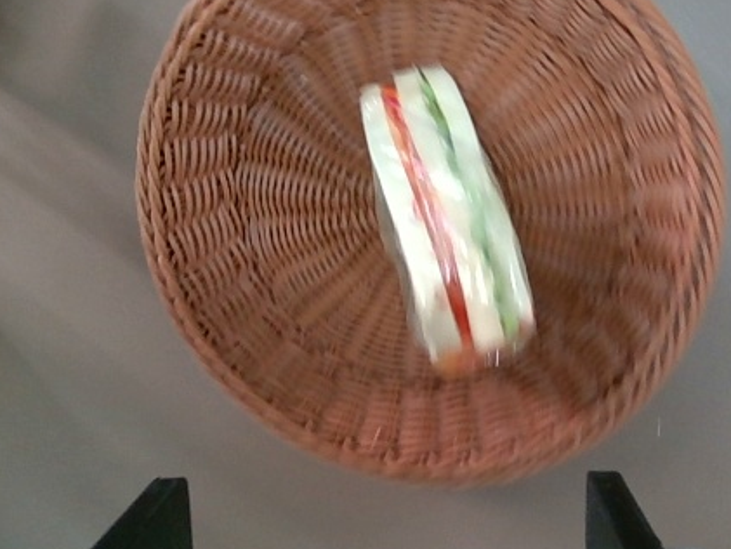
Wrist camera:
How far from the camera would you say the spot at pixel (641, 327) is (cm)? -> Depth: 32.7 cm.
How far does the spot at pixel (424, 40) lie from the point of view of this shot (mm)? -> Estimated at 348 mm.
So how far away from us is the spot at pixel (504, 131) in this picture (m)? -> The spot at pixel (504, 131) sits about 0.349 m away.
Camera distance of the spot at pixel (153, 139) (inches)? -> Around 13.9 in.
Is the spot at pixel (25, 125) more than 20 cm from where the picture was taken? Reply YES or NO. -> YES
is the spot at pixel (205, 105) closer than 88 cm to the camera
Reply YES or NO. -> YES
